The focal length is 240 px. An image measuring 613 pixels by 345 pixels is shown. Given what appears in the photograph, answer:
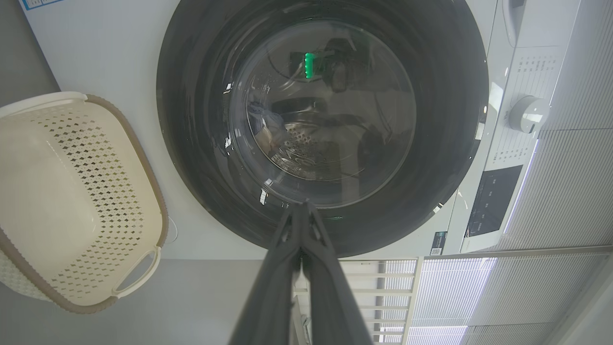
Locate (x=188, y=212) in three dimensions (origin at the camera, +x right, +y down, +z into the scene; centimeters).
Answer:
(-25.0, 8.7, 50.0)

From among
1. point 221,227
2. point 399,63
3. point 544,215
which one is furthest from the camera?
point 544,215

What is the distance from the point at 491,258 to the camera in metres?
0.709

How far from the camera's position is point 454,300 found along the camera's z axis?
798 millimetres

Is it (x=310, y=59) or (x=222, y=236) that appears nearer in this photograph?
(x=310, y=59)

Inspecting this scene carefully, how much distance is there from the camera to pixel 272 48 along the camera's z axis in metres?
0.350

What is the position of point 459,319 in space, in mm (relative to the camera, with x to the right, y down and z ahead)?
(577, 552, 834)

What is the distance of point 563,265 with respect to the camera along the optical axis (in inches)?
27.35

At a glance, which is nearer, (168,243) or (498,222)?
(498,222)

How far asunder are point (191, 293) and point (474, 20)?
0.973m

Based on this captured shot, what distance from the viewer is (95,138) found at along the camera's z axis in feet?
1.364

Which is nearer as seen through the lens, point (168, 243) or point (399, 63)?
point (399, 63)

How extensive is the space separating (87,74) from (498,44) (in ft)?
2.108

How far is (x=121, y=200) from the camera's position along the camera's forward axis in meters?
0.471

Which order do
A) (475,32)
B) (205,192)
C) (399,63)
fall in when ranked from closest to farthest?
(475,32)
(399,63)
(205,192)

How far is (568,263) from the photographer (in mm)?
689

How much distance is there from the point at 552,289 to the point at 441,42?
981 mm

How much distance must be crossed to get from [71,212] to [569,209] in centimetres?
122.6

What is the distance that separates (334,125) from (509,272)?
0.809 metres

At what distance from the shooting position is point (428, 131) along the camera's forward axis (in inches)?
14.17

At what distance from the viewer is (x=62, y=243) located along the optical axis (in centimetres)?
40.7

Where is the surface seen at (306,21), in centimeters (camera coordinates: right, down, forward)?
(0.1, -20.6, 32.9)

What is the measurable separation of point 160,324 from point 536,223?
44.75 inches
